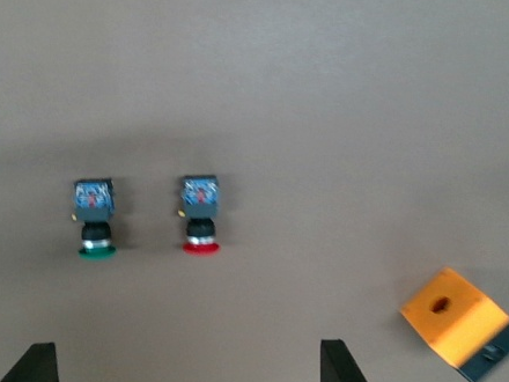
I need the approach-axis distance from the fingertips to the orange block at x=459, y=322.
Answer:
245 millimeters ahead.
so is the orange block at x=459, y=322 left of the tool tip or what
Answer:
No
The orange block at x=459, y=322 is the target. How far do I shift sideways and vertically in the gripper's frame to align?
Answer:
Go 241 millimeters to the right and 99 millimeters down.
